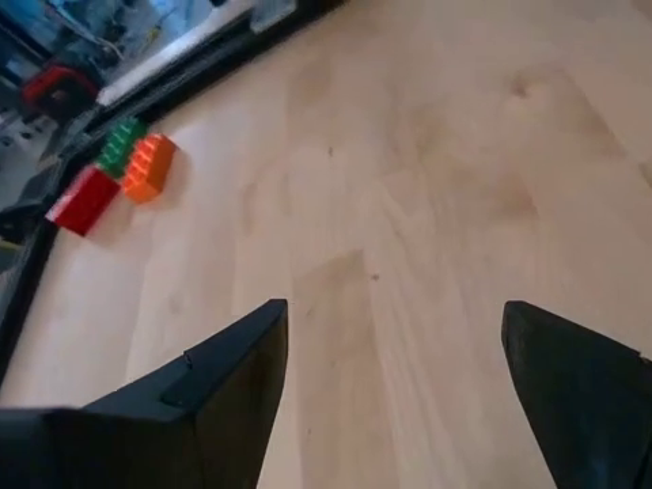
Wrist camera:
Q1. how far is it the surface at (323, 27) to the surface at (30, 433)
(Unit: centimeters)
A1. about 42.9 centimeters

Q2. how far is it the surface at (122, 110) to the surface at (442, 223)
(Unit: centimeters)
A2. about 46.2 centimeters

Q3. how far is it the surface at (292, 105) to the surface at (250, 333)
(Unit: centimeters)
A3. about 31.4 centimeters

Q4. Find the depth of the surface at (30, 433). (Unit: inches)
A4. about 1.4 inches

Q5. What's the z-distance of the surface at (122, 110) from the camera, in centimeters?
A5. about 54.5 centimeters

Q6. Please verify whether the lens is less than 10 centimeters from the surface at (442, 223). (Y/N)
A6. N

